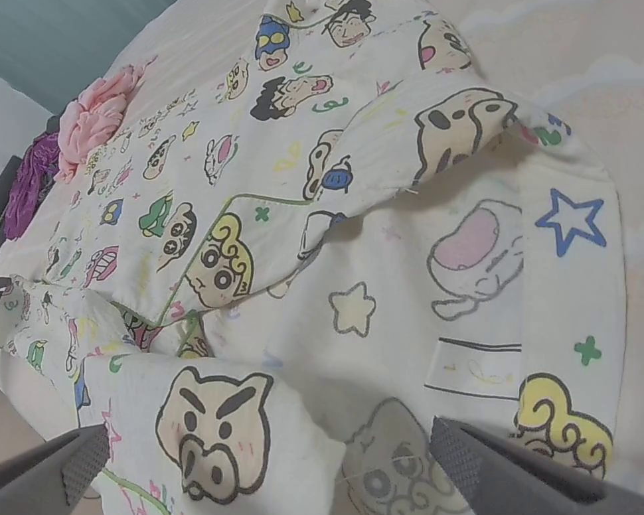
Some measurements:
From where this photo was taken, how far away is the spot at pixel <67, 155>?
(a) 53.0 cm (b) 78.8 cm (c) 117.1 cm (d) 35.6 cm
a
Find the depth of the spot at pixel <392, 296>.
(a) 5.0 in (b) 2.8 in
a
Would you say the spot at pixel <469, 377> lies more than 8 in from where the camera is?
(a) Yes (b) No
b
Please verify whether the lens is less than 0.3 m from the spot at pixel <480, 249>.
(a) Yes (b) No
a
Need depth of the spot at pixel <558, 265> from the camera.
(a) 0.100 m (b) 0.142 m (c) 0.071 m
a
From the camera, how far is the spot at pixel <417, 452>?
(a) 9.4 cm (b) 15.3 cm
a
